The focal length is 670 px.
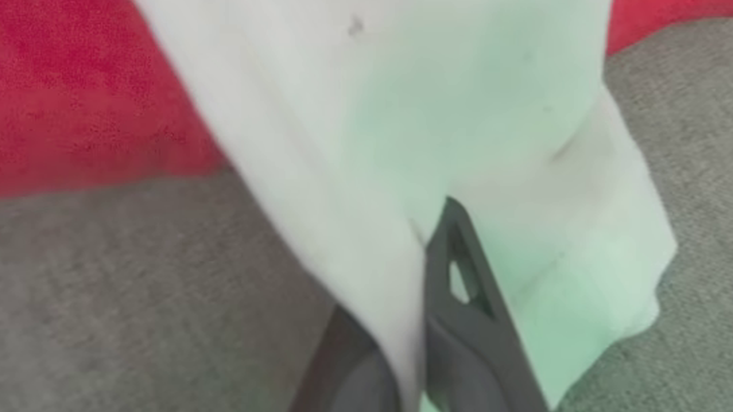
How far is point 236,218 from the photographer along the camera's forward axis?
0.117 meters

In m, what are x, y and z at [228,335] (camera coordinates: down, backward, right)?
(0.021, -0.114, -0.022)

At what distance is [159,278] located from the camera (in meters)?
0.114

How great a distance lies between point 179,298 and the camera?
4.49 inches

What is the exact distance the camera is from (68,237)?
112 mm

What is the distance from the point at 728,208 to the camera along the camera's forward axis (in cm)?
14.1

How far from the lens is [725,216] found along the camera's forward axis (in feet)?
0.462

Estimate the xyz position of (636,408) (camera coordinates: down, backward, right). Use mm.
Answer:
(37, -128, 50)

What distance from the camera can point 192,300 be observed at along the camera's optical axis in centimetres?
11.4

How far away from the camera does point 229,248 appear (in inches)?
4.58

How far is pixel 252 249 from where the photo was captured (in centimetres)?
11.7
